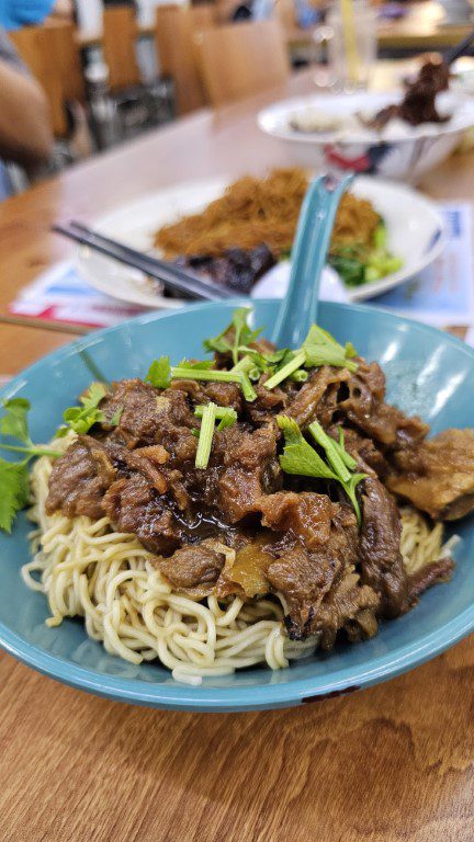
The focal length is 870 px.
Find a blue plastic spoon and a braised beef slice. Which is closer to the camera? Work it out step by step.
Blue plastic spoon: at (309, 261), depth ≈ 46.1 cm
Braised beef slice: at (382, 547), depth ≈ 34.0 cm
Compare the depths: 34.0 < 46.1
Answer: braised beef slice
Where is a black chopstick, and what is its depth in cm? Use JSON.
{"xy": [145, 264], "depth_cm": 52.6}
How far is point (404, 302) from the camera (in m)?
0.55
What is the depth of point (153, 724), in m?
0.32
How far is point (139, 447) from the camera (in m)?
0.36
